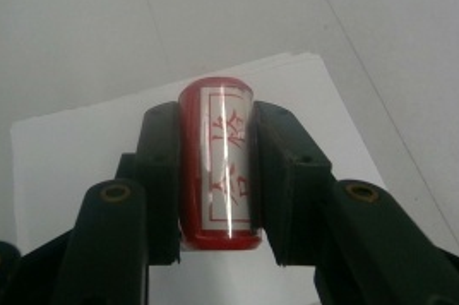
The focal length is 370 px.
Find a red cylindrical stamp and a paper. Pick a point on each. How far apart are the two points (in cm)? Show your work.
Red cylindrical stamp: pixel (216, 98), depth ≈ 9.5 cm
Paper: pixel (221, 285), depth ≈ 14.4 cm
Offset in the image plane ≈ 7.1 cm
Depth offset = 14.4 - 9.5 = 4.9 cm
Total distance = √(offset in the image plane² + depth offset²) = √(7.1² + 4.9²) = 8.6 cm
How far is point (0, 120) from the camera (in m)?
0.169
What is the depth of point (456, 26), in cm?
19.0
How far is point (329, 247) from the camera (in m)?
0.070
